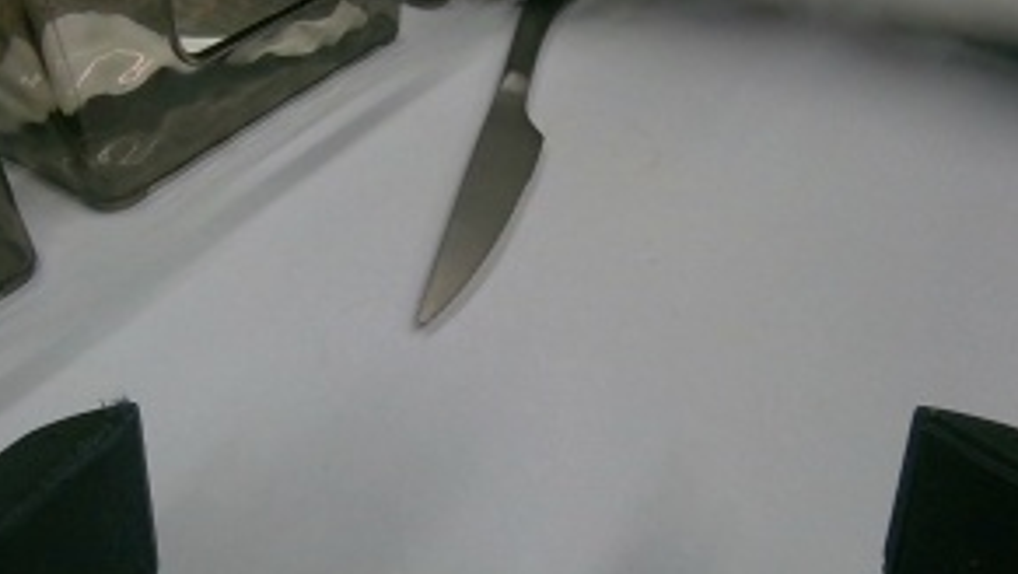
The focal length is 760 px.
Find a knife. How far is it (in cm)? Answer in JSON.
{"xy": [509, 141], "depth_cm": 25.6}
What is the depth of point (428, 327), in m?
0.201
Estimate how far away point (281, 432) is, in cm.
17.5
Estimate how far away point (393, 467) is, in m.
0.172
